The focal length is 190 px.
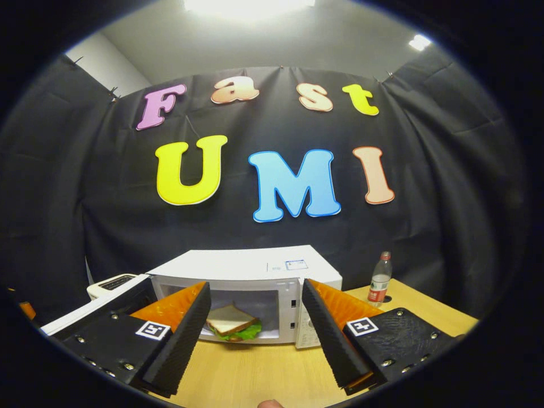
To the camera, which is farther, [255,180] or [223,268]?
[255,180]

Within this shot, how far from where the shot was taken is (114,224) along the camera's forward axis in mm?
598

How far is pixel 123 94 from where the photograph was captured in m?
0.92

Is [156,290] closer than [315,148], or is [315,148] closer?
[156,290]

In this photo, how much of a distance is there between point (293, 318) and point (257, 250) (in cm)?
29.4

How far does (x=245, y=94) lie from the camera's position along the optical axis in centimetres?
70.7

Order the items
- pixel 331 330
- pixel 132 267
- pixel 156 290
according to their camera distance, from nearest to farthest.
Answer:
pixel 331 330
pixel 156 290
pixel 132 267

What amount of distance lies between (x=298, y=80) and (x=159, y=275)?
108.6cm

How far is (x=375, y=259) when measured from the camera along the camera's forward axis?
25.64 inches

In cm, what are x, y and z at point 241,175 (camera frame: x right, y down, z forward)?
(-11.2, -12.0, 66.5)

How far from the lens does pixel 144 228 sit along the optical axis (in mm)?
612

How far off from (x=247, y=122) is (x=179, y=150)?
312 mm

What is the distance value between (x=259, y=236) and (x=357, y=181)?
18.67 inches

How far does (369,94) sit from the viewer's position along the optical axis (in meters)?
0.75

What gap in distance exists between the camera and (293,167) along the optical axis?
684mm

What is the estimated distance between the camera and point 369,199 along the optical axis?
685 millimetres

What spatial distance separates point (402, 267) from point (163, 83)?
5.458 ft

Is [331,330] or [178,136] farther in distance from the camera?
[178,136]

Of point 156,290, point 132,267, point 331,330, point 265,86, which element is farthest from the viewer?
point 265,86

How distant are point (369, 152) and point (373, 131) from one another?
0.14 m

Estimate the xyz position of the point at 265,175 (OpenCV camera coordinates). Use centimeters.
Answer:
(-2.3, -12.2, 67.3)

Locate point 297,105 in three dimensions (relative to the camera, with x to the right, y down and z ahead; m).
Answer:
(0.127, -0.514, 0.717)

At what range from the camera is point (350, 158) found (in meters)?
0.70
